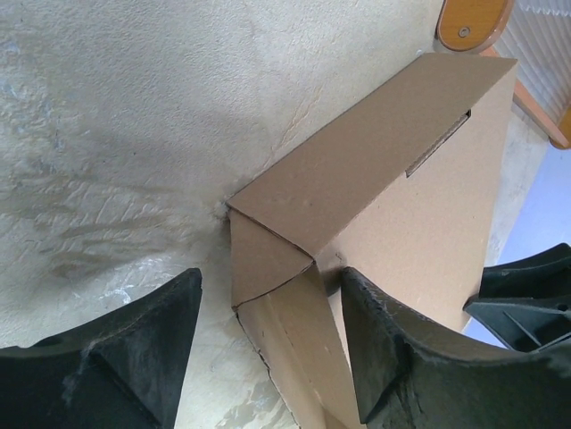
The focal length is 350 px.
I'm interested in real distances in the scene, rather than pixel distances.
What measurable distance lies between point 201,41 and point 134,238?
3.31 inches

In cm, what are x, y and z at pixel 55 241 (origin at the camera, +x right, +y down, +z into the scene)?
(-8.6, 0.9, 12.5)

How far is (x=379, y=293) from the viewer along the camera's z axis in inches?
4.36

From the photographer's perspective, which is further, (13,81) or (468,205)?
(468,205)

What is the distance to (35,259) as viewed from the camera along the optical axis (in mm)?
123

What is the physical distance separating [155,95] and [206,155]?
34 mm

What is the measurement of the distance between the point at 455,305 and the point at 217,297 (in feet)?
0.728

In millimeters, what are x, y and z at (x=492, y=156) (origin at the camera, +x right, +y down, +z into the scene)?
(135, -40, 230)

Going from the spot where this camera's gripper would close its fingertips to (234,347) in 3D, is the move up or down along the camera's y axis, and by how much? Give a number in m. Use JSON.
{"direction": "down", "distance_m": 0.056}

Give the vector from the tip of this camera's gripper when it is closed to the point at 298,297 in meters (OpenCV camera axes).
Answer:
(0.012, 0.014, 0.020)

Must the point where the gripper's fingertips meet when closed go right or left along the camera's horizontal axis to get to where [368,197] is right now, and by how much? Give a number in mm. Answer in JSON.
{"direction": "right", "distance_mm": 41}

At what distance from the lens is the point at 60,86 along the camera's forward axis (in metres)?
0.110

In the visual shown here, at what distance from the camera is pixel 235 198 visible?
17.0 cm

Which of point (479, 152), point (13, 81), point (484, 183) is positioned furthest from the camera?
point (484, 183)

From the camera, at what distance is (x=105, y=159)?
0.417ft

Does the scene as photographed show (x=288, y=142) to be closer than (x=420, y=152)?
No

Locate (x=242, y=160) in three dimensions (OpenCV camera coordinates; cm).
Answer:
(-2.3, -2.8, 16.9)

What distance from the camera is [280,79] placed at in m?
0.167

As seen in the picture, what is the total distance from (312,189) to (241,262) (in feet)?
0.153

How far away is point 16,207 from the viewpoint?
114mm

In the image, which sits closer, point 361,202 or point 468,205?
point 361,202

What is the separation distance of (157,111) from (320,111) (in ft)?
0.304

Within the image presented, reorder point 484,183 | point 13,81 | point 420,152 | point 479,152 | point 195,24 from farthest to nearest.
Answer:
1. point 484,183
2. point 479,152
3. point 420,152
4. point 195,24
5. point 13,81

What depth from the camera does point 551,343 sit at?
0.311 metres

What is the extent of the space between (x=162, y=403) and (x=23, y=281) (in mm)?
70

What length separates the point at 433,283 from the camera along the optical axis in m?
0.237

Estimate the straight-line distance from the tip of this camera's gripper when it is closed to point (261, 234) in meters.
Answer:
0.018
